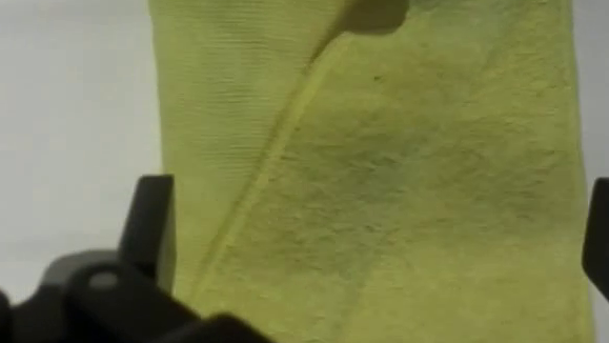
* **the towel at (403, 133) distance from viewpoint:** 10.9 in
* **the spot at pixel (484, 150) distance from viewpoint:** 11.1 in
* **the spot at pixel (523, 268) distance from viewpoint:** 11.8 in
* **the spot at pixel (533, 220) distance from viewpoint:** 11.5 in
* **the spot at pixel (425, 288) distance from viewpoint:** 11.7 in
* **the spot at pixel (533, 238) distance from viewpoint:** 11.6 in
